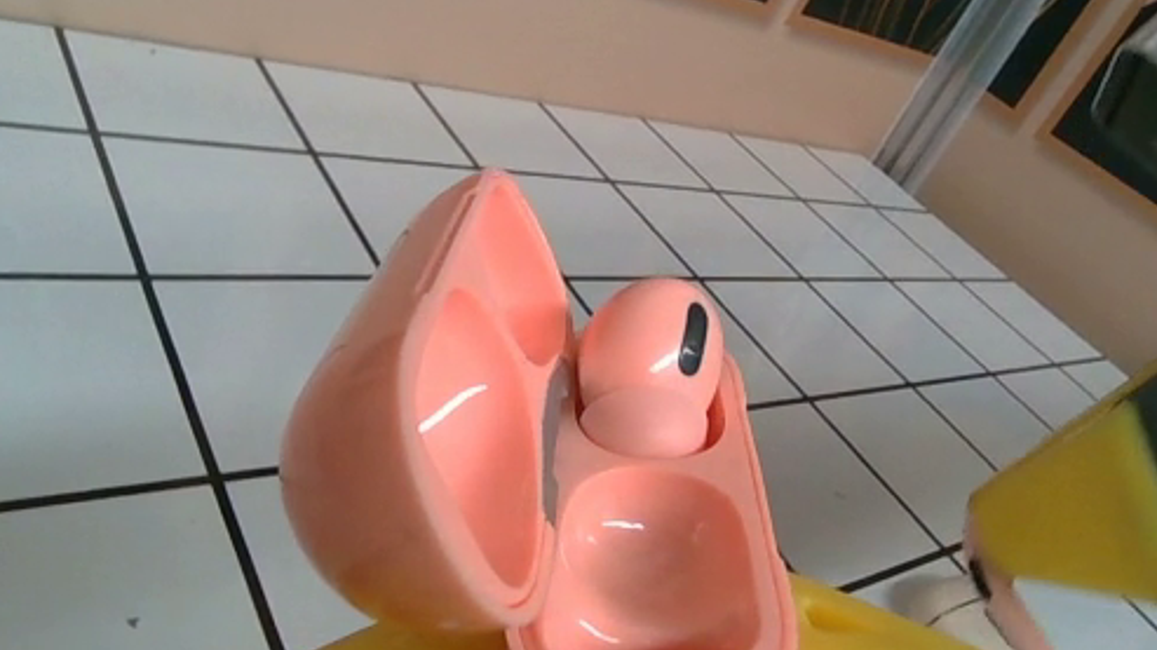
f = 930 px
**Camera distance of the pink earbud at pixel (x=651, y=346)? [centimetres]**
I'd say 9.1 centimetres.

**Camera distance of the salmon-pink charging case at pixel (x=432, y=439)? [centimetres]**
I'd say 6.5 centimetres.

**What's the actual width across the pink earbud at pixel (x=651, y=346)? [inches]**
Approximately 0.6 inches.

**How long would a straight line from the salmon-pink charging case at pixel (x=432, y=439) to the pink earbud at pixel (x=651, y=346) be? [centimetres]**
Roughly 3.2 centimetres.

